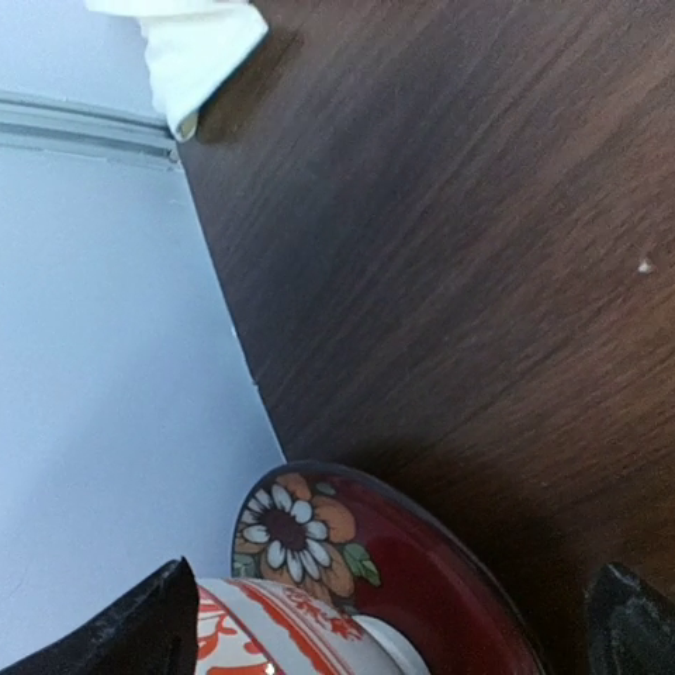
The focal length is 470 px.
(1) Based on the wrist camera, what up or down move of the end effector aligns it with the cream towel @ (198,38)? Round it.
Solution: About 6 inches up.
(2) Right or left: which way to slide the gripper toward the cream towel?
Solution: Hmm, left.
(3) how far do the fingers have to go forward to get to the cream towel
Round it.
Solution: The cream towel: 7 inches.
